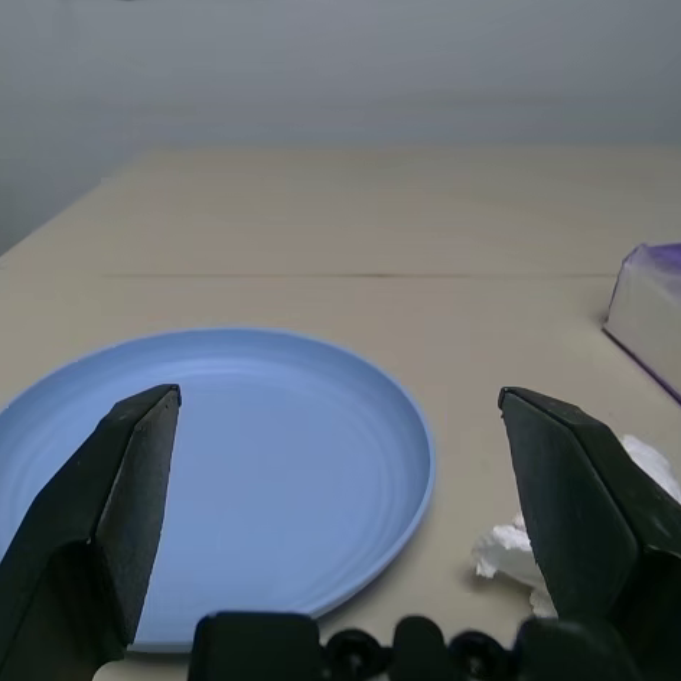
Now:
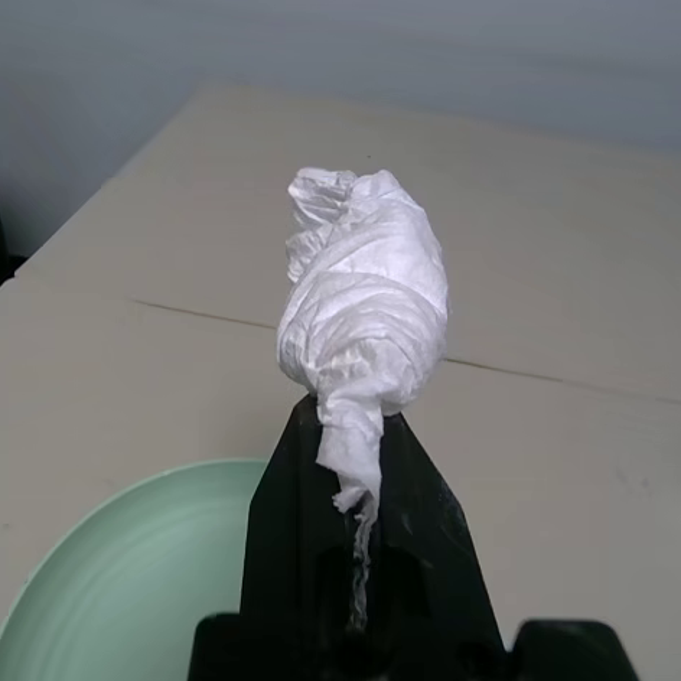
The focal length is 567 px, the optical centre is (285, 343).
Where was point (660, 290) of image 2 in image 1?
[548, 217]
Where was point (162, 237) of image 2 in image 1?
[107, 238]
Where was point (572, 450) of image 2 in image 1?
[476, 310]
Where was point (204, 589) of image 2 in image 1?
hidden
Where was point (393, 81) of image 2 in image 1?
[312, 140]
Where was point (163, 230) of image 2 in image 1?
[108, 234]
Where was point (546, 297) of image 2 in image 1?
[448, 232]
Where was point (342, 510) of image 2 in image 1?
on the gripper
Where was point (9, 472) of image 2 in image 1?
out of view
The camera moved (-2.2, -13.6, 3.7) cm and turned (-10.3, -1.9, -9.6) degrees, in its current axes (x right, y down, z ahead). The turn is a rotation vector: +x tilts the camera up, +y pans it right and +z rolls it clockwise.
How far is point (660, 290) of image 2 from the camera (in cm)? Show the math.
Match in image 1: (548, 217)
Lens distortion: small
Without the rotation = (548, 217) rotated by (10.3, 1.9, 9.6) degrees = (613, 154)
Disparity in y = 154 − 290 = -136 px
Pixels from centre = 154 − 343 = -189 px
Depth = (focal length × move down − pixels from centre × move ahead) / disparity = (567 × (-13.6) − (-189) × 3.7) / (-136) = (-7711.2 − (-699.3)) / (-136) = -7011.9 / (-136) = 51.6 cm
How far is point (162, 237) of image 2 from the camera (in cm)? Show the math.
Match in image 1: (107, 238)
Lens distortion: small
Without the rotation = (107, 238) rotated by (10.3, 1.9, 9.6) degrees = (148, 101)
Disparity in y = 101 − 237 = -136 px
Pixels from centre = 101 − 343 = -242 px
Depth = (focal length × move down − pixels from centre × move ahead) / disparity = (567 × (-13.6) − (-242) × 3.7) / (-136) = (-7711.2 − (-895.4)) / (-136) = -6815.8 / (-136) = 50.1 cm
